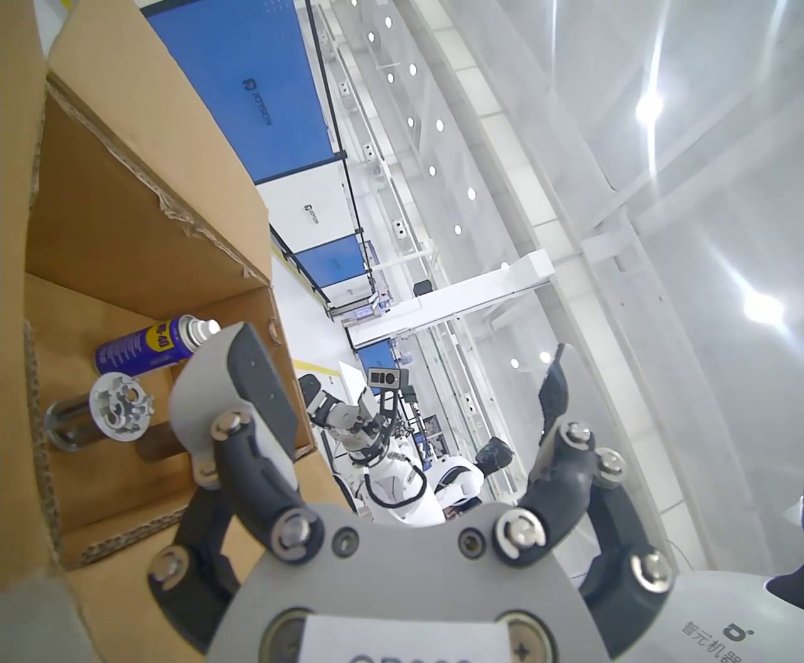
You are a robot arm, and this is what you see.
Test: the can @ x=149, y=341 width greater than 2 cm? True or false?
True.
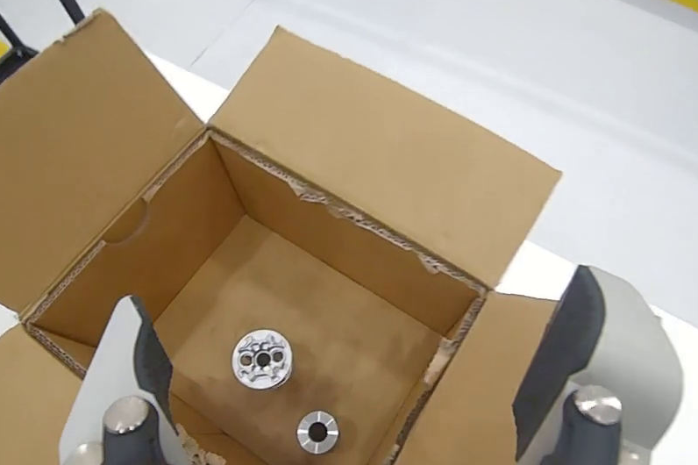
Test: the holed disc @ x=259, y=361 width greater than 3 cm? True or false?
True.
